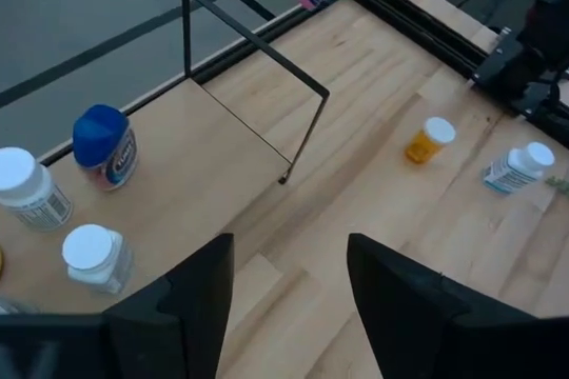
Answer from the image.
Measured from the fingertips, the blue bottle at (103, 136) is 28.2 cm away.
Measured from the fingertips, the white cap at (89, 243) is 23.8 cm away.
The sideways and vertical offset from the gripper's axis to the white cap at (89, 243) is 15.8 cm to the left and 8.3 cm down.
